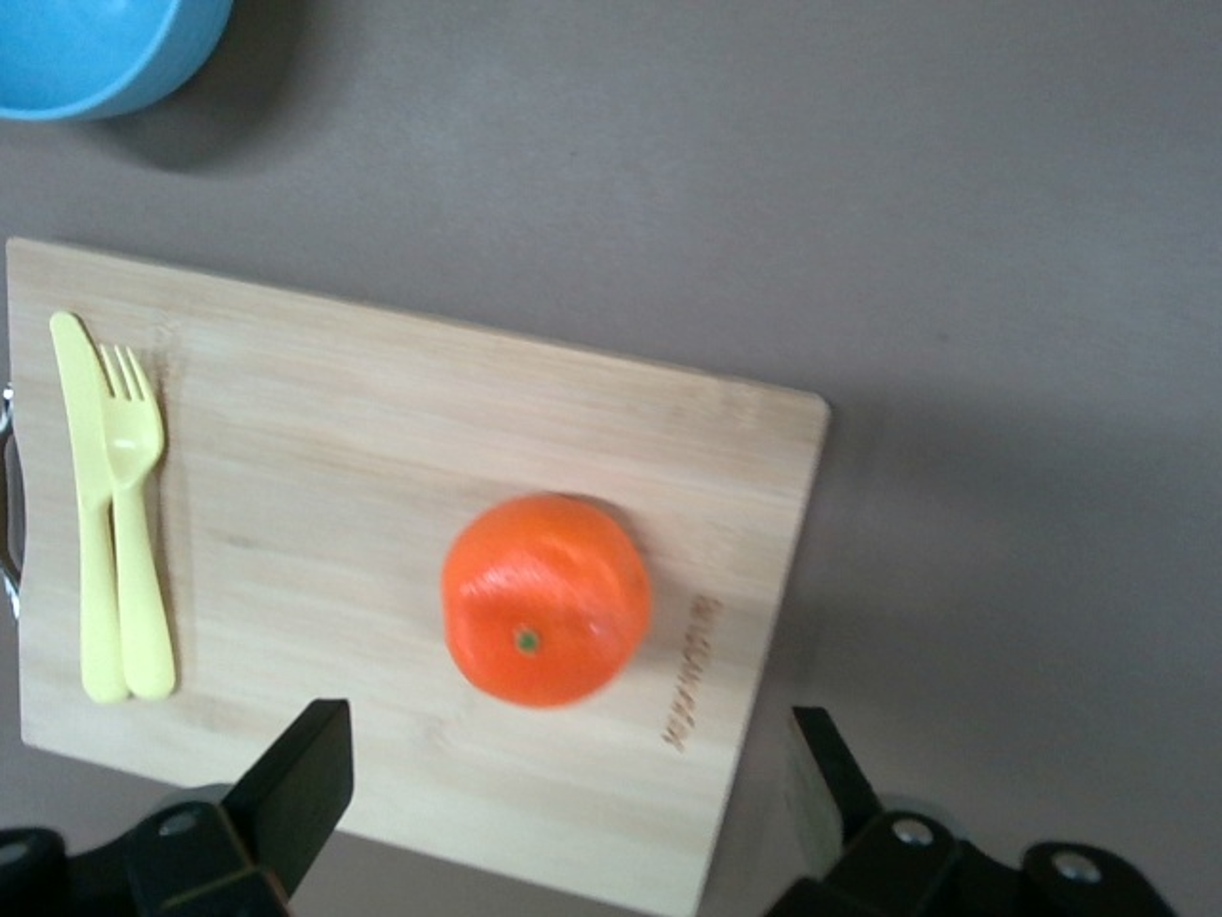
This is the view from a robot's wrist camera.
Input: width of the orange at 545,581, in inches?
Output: approx. 3 in
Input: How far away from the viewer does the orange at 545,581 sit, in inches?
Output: approx. 10 in
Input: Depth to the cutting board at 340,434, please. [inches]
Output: approx. 12 in
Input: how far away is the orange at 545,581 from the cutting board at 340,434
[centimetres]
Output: approx. 11 cm
